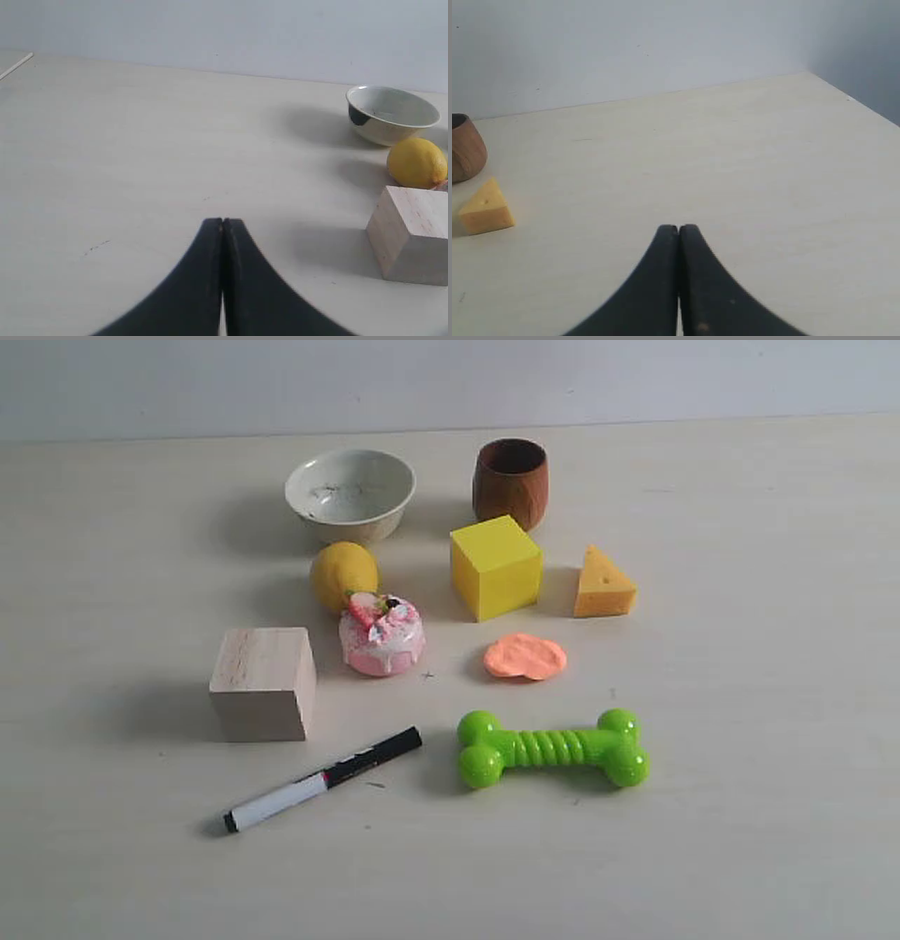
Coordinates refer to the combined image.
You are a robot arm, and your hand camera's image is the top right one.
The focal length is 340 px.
1. Is the cheese wedge at (485, 207) left or right of the gripper, and by how much? I need it in cm.
Left 20.2 centimeters
2. How far is the cheese wedge at (485, 207) beyond where the jaws currently end, along the gripper axis? I need it in cm.
23.2 centimeters
